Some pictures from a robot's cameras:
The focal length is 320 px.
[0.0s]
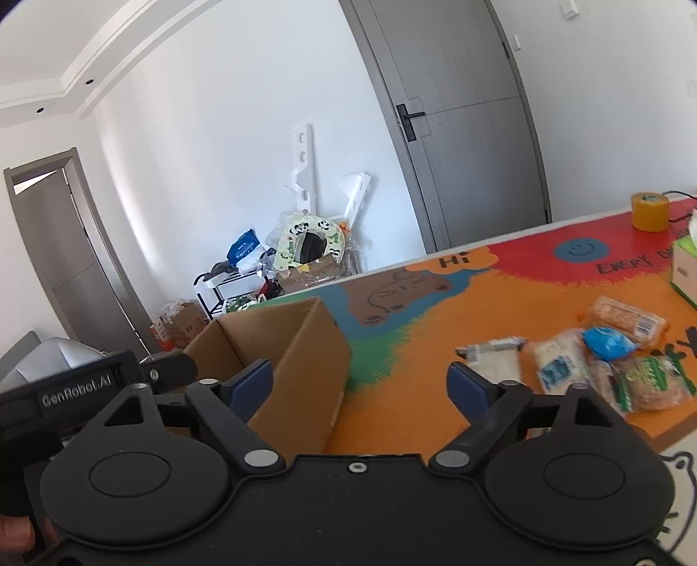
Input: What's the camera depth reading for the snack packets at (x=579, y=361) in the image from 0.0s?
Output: I'd estimate 0.21 meters.
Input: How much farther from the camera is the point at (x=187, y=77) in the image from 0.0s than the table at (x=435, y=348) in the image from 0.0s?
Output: Estimated 1.27 meters.
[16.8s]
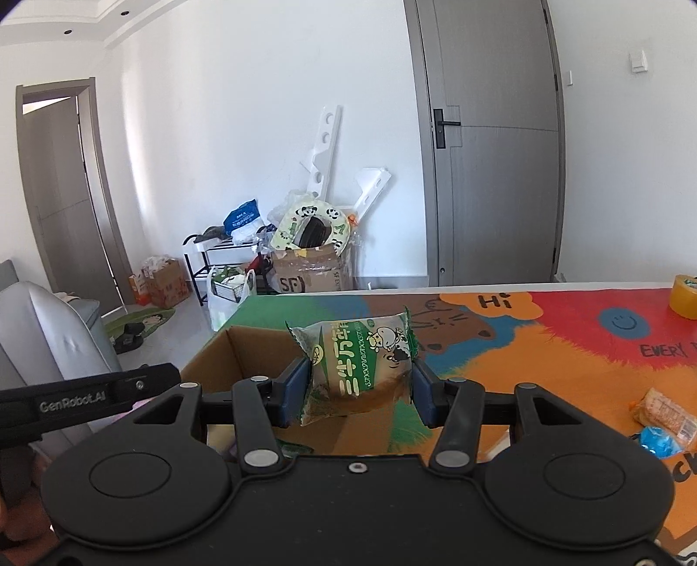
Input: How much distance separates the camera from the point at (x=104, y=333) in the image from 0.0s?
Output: That's 2.13 meters.
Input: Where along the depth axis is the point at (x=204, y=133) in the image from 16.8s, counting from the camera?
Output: Somewhere near 1.80 meters.
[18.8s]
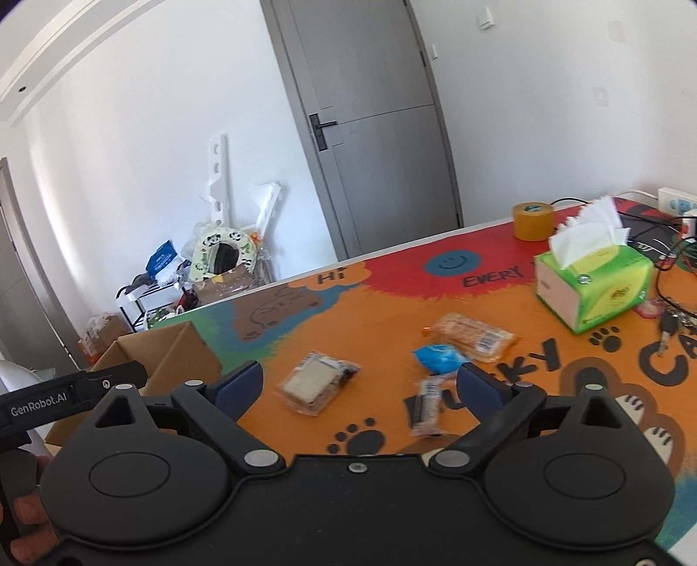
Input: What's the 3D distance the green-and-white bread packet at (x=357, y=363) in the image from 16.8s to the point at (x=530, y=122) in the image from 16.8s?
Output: About 1.90 meters.
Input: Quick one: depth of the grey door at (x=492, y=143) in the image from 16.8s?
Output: Depth: 1.57 meters.
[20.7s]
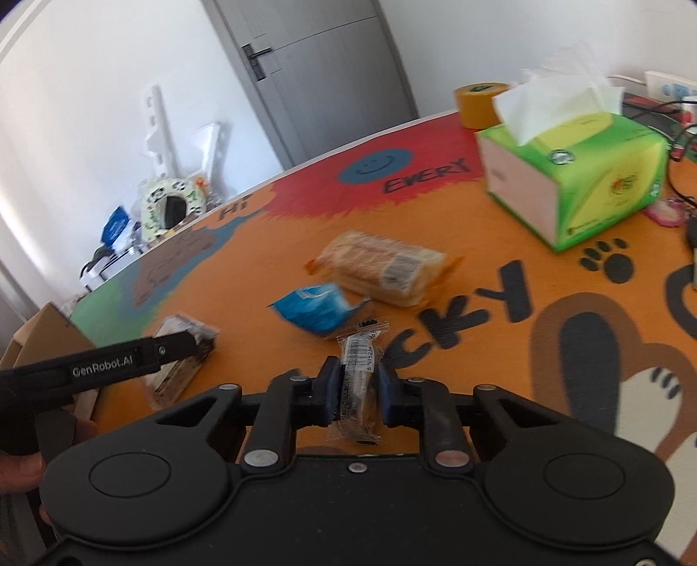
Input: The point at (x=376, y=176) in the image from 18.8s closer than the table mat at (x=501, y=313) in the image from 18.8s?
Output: nope
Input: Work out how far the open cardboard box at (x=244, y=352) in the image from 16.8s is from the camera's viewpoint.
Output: About 0.30 meters.
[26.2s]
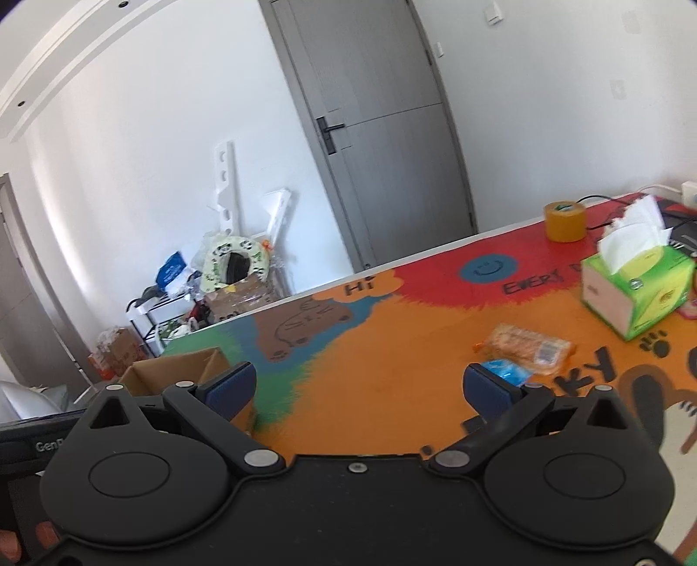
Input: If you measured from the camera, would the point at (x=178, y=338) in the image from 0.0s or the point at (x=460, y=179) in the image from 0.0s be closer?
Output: That's the point at (x=460, y=179) in the image from 0.0s.
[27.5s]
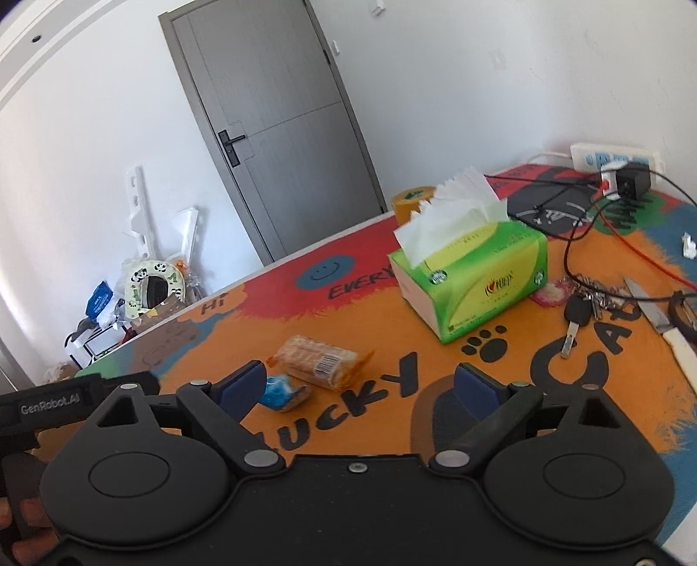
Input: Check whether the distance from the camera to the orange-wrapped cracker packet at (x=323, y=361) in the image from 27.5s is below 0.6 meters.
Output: yep
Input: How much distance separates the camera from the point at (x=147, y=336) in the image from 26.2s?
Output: The depth is 2.01 meters.
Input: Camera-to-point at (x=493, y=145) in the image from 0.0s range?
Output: I'd say 1.65 meters.
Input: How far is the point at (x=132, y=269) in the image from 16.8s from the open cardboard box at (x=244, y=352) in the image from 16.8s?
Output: Around 2.68 meters, point to point.
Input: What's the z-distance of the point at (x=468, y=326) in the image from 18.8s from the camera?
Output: About 0.33 meters.
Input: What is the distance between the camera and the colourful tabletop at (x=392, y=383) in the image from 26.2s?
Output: Roughly 0.34 meters from the viewpoint.
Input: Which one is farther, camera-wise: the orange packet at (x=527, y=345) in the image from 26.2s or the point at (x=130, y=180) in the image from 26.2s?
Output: The more distant is the point at (x=130, y=180) in the image from 26.2s.
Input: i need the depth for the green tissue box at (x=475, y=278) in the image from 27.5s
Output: Estimated at 0.26 meters.
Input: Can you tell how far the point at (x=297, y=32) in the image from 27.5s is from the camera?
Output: Roughly 1.43 meters.
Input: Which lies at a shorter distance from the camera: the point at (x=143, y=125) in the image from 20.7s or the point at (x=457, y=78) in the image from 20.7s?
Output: It looks like the point at (x=457, y=78) in the image from 20.7s is nearer.
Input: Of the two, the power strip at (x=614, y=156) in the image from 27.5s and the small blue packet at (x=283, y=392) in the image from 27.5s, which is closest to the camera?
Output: Pretty sure it's the small blue packet.
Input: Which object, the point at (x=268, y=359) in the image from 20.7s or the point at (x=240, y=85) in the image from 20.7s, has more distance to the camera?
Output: The point at (x=240, y=85) in the image from 20.7s is further away.
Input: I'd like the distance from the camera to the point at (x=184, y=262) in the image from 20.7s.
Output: I'd estimate 0.38 meters.
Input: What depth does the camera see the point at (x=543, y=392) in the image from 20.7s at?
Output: Roughly 0.13 meters from the viewpoint.
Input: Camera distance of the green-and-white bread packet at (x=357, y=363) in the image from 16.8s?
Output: 0.13 meters, roughly.
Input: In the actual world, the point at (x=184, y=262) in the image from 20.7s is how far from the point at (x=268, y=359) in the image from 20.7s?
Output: That's roughly 0.25 meters.
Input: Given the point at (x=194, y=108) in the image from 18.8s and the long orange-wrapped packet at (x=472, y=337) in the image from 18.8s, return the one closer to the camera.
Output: The nearer one is the long orange-wrapped packet at (x=472, y=337) in the image from 18.8s.
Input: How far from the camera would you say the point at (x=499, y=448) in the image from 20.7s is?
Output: Close to 0.06 meters.
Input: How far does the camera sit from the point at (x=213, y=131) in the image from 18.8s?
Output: Maybe 1.65 meters.
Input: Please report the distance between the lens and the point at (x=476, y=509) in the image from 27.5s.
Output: Estimated at 0.04 meters.
